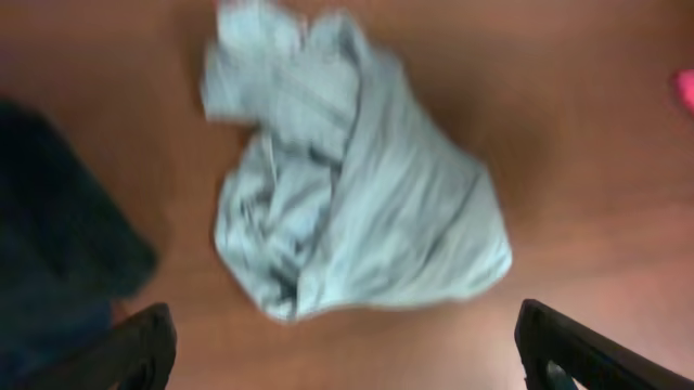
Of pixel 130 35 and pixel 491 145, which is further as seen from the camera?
pixel 491 145

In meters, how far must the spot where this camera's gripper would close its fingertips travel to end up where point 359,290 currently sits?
0.22

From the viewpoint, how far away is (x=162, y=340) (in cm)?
8.9

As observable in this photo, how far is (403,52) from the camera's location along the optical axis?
0.42 meters

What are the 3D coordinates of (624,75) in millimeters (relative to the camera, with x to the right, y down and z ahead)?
(398, -174, 504)

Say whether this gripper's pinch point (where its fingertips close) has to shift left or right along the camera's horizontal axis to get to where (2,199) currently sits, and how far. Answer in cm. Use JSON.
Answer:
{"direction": "left", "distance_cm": 19.4}

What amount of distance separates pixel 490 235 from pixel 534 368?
287 millimetres

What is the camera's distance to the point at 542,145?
43.0cm

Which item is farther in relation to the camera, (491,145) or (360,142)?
(491,145)

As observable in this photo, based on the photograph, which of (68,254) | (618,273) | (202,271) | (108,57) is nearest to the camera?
(68,254)

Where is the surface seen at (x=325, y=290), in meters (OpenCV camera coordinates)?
(-0.019, 0.080, 0.295)

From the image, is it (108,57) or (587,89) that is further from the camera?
(587,89)

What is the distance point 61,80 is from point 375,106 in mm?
287

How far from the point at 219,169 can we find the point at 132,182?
7.3 cm

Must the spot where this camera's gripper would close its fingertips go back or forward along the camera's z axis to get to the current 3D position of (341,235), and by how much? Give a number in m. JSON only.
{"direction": "forward", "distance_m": 0.208}

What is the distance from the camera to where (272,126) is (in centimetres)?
31.8

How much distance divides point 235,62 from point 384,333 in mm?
280

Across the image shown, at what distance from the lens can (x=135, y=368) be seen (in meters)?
0.08

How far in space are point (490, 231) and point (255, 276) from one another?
233 millimetres

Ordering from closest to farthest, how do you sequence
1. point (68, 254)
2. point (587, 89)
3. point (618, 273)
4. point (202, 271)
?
point (68, 254) → point (202, 271) → point (618, 273) → point (587, 89)

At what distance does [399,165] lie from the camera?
0.33 metres

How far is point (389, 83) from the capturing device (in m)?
0.35

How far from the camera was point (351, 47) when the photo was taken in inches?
14.33

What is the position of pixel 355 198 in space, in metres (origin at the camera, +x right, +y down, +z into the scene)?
(0.006, 0.003, 0.313)

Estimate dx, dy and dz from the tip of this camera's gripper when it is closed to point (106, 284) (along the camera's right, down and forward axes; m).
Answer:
(-0.168, 0.028, 0.149)

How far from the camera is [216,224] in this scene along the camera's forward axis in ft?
1.01

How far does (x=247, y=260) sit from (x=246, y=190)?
6.2 cm
